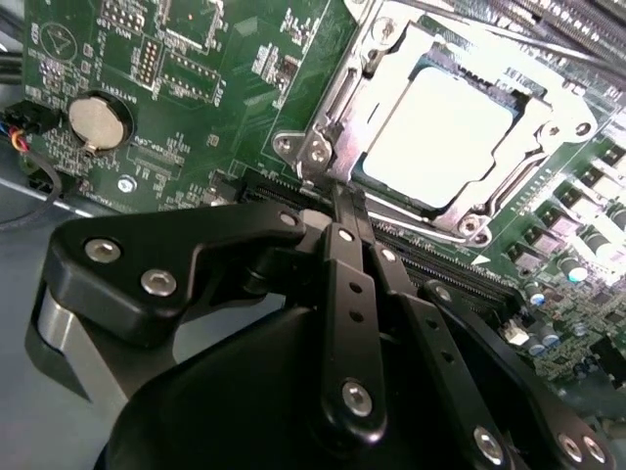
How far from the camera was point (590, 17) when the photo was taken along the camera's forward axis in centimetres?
11.8

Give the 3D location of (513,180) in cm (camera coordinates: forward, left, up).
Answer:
(14.8, -7.7, 2.0)

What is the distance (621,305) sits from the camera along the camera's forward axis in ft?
0.618

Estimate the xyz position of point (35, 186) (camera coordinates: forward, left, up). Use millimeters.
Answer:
(154, 111, 19)

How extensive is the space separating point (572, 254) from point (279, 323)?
0.499 feet

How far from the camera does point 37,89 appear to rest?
142mm

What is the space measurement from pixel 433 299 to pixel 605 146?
9.5cm

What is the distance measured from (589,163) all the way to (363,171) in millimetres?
87

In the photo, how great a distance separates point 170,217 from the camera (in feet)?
0.293

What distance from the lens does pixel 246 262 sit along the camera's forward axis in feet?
0.346

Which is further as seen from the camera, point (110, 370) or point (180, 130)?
point (180, 130)

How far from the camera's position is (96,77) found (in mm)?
138

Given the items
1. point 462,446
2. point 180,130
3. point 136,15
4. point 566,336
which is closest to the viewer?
point 462,446

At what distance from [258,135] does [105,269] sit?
9.1cm

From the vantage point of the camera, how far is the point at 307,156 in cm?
14.5

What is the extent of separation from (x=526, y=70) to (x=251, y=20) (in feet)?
0.303

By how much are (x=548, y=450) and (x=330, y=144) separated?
109 mm

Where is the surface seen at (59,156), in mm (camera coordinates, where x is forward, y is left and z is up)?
(157, 104, 31)

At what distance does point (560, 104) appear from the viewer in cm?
13.3

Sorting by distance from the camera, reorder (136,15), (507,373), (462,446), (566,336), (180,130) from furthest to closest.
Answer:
(566,336)
(180,130)
(136,15)
(507,373)
(462,446)

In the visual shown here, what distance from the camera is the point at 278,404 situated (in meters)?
0.065

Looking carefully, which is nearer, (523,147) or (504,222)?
(523,147)
